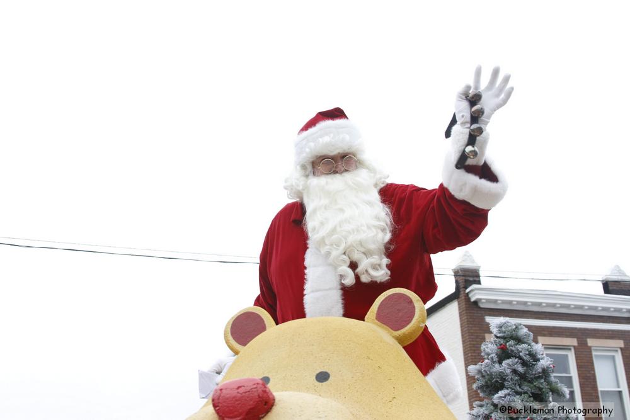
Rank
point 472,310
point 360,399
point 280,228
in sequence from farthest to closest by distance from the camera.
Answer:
point 472,310 → point 280,228 → point 360,399

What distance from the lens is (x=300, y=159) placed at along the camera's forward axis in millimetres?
3686

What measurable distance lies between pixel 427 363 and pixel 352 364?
0.81m

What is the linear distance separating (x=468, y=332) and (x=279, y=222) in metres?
9.07

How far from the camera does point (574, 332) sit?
1234 cm

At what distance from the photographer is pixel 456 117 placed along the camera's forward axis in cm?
291

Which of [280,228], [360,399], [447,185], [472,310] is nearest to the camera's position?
[360,399]

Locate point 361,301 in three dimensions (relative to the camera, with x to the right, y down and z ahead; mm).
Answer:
(220, 435, 3156)

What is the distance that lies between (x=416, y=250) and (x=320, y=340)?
870mm

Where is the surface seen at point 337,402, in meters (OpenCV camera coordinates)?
(0.08, 0.67, 2.31)

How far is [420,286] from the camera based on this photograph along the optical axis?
3301 mm

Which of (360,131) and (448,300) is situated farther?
(448,300)

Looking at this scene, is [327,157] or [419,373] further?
[327,157]

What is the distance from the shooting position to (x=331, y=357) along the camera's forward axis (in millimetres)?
2533

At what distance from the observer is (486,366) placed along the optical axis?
4.05 meters

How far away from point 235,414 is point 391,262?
1.41 m

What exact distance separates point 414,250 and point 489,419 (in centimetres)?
134

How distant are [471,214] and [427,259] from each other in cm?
43

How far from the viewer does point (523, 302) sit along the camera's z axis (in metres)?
12.3

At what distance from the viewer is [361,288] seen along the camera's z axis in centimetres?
318

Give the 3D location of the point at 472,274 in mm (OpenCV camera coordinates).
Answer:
(3005, 1223, 12625)

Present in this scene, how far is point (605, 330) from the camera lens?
12.6 m

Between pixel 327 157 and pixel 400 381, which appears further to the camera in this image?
pixel 327 157
